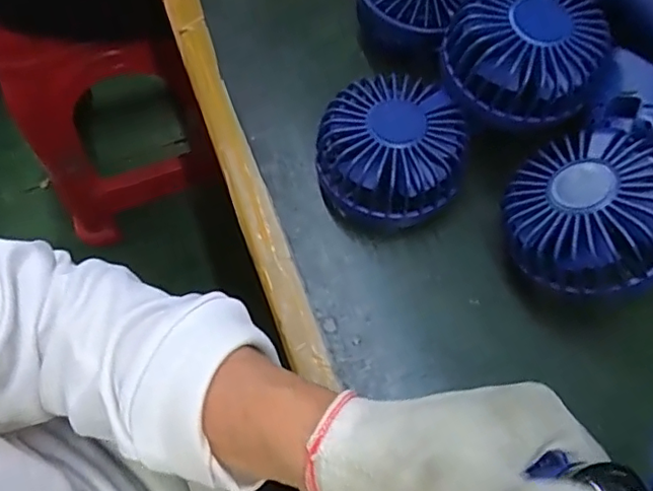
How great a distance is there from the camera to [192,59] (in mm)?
411

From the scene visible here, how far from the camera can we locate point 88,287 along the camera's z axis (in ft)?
0.99

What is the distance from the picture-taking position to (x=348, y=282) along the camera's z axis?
345mm

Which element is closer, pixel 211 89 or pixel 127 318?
pixel 127 318

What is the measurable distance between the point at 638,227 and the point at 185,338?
218 mm

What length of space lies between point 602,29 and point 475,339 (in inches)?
7.13

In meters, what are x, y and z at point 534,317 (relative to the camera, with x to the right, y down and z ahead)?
(0.115, 0.039, 0.328)

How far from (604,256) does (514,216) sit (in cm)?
4.7

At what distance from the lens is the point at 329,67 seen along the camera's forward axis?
42.3cm

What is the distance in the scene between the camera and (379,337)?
1.076 ft

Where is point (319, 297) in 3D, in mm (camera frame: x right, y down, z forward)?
(-4, 30, 338)

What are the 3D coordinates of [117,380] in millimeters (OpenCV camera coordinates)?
(-98, 63, 279)

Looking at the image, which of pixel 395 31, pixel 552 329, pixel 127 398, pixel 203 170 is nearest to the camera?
pixel 127 398

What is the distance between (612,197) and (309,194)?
0.555 ft

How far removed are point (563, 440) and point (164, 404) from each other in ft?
0.55

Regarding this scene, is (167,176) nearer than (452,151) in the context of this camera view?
No

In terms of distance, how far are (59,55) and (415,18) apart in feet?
1.97

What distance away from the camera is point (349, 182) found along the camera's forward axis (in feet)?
1.08

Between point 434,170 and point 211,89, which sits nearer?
point 434,170

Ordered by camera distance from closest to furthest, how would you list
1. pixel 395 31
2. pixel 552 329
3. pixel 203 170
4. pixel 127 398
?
1. pixel 127 398
2. pixel 552 329
3. pixel 395 31
4. pixel 203 170

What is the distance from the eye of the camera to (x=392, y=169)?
0.32 meters

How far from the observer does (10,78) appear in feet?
2.89

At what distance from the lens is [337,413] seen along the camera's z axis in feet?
0.78
